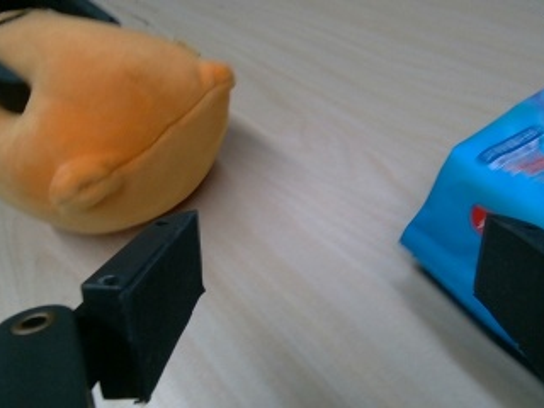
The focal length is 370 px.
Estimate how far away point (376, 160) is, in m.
0.230
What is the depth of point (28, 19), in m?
0.172
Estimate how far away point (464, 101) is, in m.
0.263
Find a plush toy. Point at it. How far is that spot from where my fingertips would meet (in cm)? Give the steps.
Where the fingertips would meet: pixel (331, 225), depth ≈ 11.2 cm
Plush toy: pixel (94, 160), depth ≈ 16.1 cm
Forward = object depth - fingertip depth = 16.1 - 11.2 = 4.9 cm
Right of the fingertips ≈ -10.0 cm
Down from the fingertips ≈ -2.5 cm
Distance = √(forward² + right² + down²) = √(4.9² + (-10.0)² + (-2.5)²) = 11.4 cm
